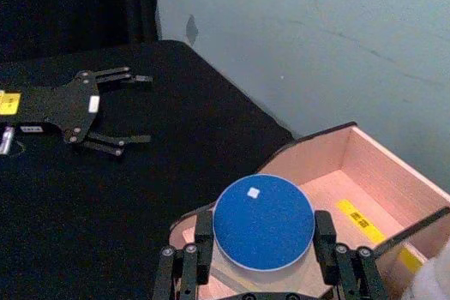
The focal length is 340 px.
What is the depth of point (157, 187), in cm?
42.8
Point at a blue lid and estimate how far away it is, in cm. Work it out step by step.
Location: (264, 219)
Edges: (213, 222), (314, 222)
Size in the image = 314 - 213 = 101 px
True size ~ 4.5 cm
Distance from the camera = focal length * true size / size in the image = 340 * 4.5 / 101 = 15.1 cm
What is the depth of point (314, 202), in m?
0.309
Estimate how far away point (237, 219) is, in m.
0.153
